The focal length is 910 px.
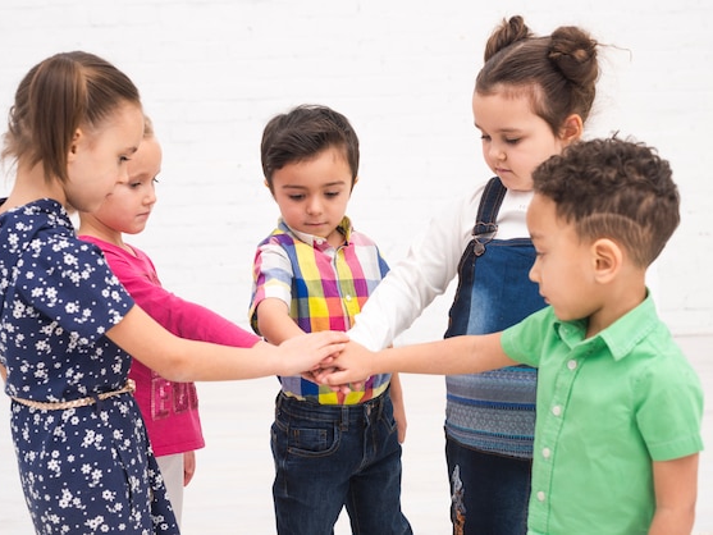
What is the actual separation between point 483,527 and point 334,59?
3055 millimetres

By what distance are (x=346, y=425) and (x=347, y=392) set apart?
0.07m

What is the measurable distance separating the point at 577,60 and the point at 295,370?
0.68 meters

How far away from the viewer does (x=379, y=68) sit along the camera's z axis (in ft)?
13.9

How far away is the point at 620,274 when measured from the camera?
1.14 metres

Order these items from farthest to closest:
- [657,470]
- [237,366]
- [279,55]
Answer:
[279,55], [237,366], [657,470]

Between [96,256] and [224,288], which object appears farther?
[224,288]

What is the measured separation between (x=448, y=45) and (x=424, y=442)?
199 centimetres

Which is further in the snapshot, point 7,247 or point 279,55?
point 279,55

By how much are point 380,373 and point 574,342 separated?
426 mm

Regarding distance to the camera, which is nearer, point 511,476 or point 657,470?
point 657,470

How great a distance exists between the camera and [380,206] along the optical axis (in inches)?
170

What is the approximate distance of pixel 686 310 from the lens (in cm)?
451

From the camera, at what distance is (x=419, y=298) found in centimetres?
165

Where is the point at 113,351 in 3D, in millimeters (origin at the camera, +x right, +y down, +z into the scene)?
(-362, 125, 1349)

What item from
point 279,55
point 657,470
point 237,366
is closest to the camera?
point 657,470

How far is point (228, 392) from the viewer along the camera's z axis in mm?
3850

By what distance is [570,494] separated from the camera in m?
1.16

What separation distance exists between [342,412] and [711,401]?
235 cm

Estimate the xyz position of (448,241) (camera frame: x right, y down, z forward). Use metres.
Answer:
(0.16, -0.05, 1.61)

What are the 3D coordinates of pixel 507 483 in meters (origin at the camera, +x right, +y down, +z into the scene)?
(0.25, 0.36, 1.52)

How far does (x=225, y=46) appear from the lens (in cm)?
420

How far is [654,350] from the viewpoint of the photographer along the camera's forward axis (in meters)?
1.10
